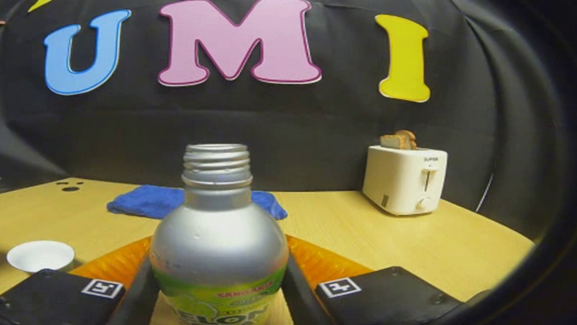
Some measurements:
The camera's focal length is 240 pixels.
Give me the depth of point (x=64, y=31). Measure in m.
Approximately 0.285 m.
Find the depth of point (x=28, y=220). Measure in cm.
I'd estimate 20.3 cm.
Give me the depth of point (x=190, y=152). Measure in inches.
Close to 3.6 in.
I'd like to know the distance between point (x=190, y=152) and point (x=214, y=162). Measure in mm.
About 12 mm.
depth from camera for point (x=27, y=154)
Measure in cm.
Somewhere near 32.3 cm.
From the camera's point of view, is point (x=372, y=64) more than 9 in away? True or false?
True.
